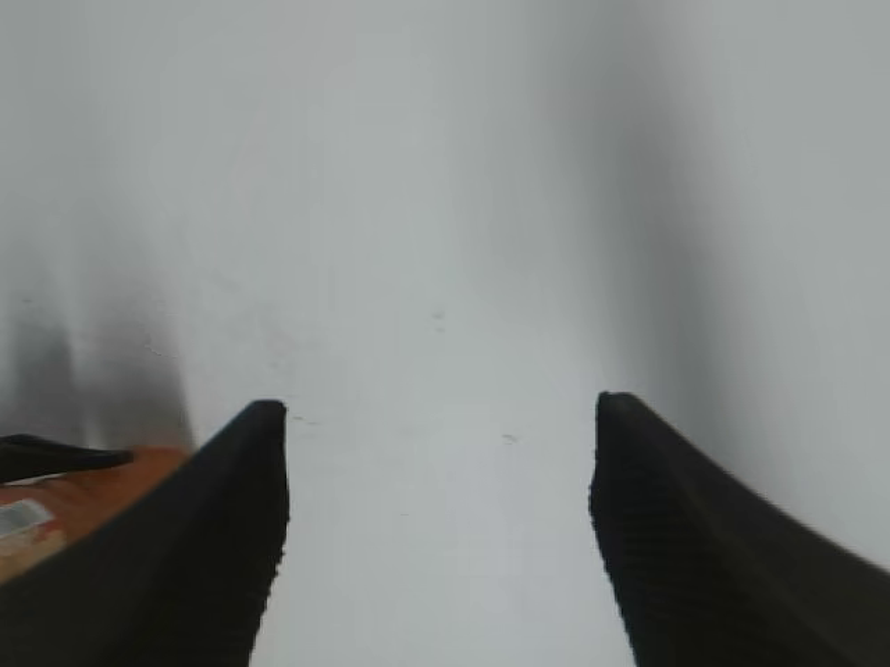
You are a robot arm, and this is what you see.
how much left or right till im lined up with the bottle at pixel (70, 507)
0.181 m to the left

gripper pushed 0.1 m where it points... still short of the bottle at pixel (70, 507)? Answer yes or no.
yes

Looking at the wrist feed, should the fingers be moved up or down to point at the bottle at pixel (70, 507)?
down

